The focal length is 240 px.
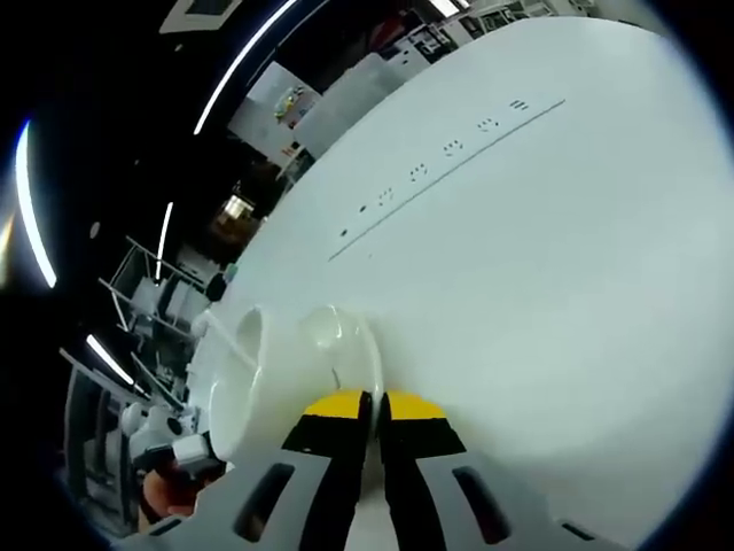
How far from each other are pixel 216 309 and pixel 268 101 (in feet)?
11.186

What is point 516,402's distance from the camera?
0.077m

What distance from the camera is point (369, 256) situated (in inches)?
8.17

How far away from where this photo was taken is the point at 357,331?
14.6cm

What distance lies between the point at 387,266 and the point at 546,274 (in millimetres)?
116

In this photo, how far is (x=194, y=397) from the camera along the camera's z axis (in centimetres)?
60.4

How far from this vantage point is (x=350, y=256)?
232 millimetres

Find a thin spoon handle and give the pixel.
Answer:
[225, 335]

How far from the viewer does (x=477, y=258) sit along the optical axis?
5.02 inches

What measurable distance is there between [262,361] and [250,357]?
59 mm

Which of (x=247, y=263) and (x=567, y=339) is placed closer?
(x=567, y=339)

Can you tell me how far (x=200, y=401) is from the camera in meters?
0.512

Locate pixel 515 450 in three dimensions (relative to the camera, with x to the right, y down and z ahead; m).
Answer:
(0.057, 0.069, 0.065)

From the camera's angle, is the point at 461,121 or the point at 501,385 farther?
the point at 461,121

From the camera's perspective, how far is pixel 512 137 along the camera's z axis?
0.147 meters

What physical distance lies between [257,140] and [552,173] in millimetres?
5555

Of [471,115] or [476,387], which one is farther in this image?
[471,115]

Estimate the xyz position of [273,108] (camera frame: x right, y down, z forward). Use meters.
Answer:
(-1.510, -2.573, 2.806)
